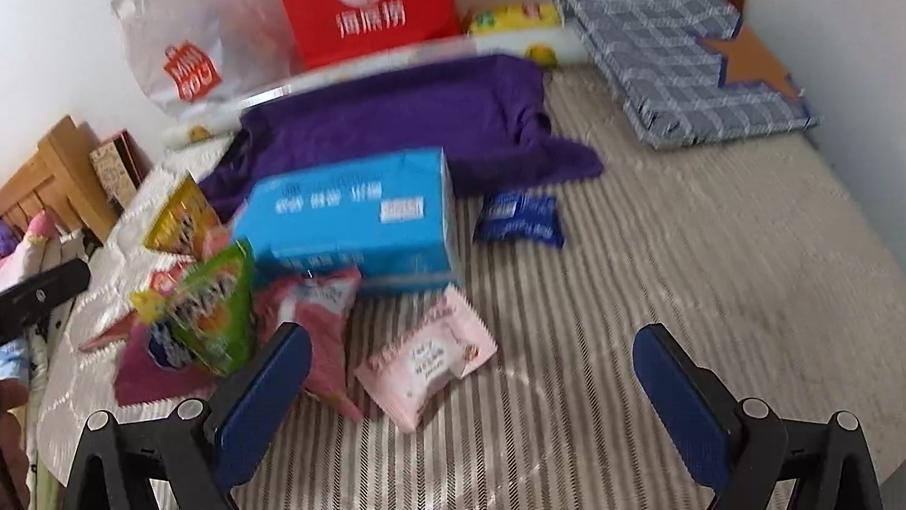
> Reading the image line by line, starting at the top like a page of text, which of the pale pink snack packet at (x=450, y=345) or the small blue sachet at (x=512, y=214) comes earlier?
the small blue sachet
> A horizontal line sweeps down the photo from the top edge. Which of the small blue sachet at (x=512, y=214) or the pale pink snack pouch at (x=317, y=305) does it touch first?
the small blue sachet
> From the camera's view, can you rule out the small blue sachet at (x=512, y=214) being to the left of the pale pink snack pouch?
yes
> Of two statements, 'the pale pink snack pouch is left of the centre' and 'the pale pink snack pouch is right of the centre', which is true, the first or the second?
the first
